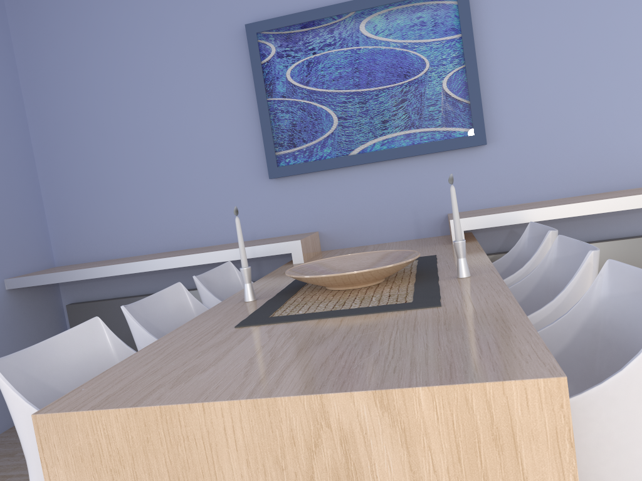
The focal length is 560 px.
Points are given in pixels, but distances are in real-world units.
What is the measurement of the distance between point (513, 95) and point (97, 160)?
257cm

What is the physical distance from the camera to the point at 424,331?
128 centimetres

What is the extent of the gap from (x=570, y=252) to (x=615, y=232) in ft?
4.33

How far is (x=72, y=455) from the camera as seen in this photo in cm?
110

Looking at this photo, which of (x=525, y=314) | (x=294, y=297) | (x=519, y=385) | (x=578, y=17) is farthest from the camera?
(x=578, y=17)

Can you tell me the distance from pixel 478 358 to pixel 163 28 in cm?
307

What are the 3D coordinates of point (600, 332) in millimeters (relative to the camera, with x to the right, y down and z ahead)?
(718, 237, 1425)

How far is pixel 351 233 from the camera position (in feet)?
10.9

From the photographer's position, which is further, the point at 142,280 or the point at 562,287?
the point at 142,280

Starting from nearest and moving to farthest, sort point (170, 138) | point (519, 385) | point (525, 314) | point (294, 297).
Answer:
point (519, 385) → point (525, 314) → point (294, 297) → point (170, 138)

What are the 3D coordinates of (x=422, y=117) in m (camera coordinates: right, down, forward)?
(0.57, -0.68, 3.08)

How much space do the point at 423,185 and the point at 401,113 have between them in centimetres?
43

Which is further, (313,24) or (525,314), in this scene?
(313,24)

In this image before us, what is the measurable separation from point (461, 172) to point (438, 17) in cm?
85

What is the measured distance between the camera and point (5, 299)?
328 cm

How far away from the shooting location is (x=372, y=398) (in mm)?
961

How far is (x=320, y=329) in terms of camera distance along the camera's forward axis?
1.44 meters

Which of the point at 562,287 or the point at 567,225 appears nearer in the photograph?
the point at 562,287

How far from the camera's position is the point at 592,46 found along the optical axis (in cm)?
294

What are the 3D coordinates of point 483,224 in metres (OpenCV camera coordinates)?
(0.79, -0.08, 2.71)

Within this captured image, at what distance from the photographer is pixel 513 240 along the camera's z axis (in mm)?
3129

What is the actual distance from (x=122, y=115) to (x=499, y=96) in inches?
89.9

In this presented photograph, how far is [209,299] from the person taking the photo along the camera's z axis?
7.95 ft
